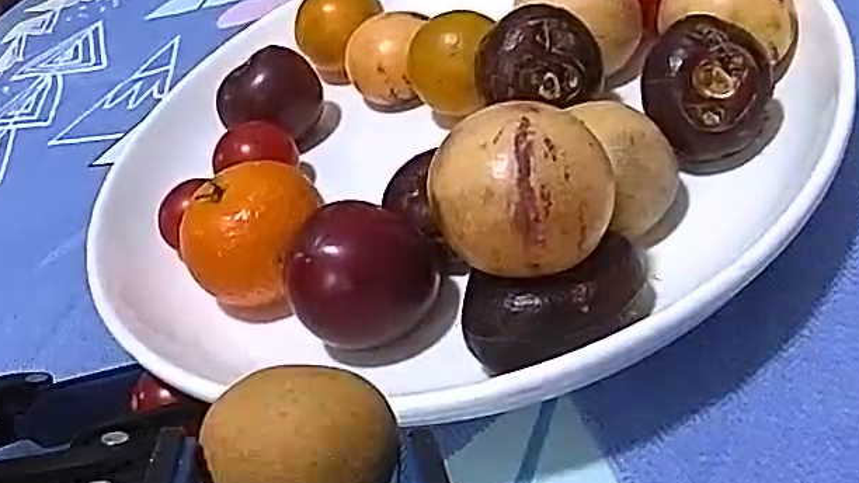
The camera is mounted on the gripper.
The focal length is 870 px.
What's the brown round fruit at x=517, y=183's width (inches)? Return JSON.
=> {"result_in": 1.6}
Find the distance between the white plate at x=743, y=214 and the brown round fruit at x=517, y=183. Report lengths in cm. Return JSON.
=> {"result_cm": 7.8}
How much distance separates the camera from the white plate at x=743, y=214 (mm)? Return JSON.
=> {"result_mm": 210}
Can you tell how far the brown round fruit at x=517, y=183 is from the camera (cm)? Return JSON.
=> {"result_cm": 18.0}
